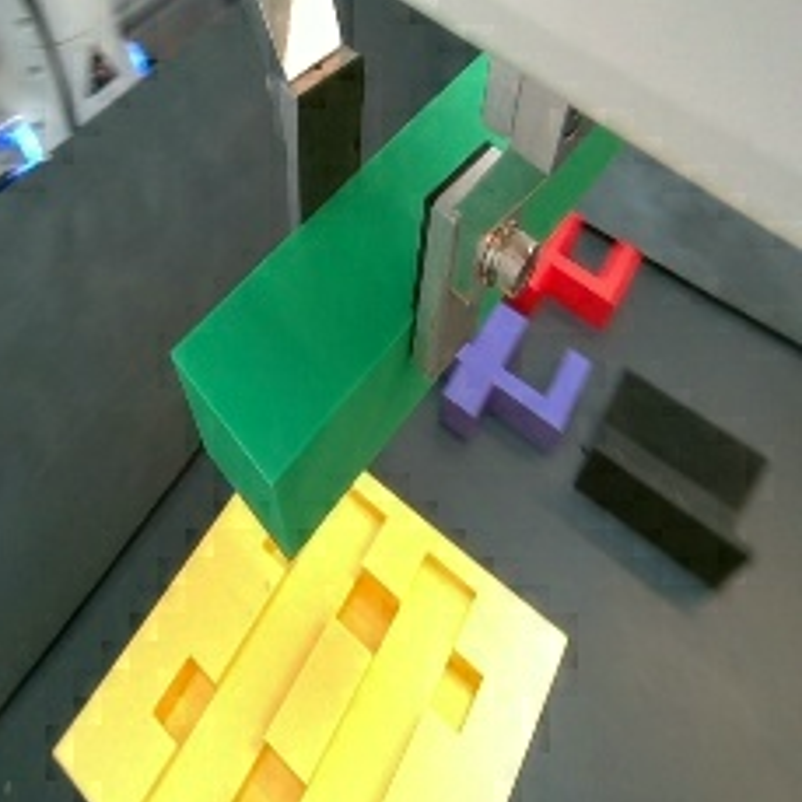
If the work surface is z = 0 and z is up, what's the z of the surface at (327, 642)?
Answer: 5.2 cm.
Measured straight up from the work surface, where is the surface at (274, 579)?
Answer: 5.3 cm.
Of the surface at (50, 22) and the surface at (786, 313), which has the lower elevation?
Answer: The surface at (786, 313).
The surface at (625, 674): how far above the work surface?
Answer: 0.0 cm.
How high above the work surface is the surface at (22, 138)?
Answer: 6.4 cm.
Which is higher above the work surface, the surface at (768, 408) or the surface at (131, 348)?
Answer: The surface at (131, 348).
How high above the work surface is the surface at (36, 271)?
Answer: 13.0 cm.
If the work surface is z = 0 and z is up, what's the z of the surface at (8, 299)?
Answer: 12.9 cm.
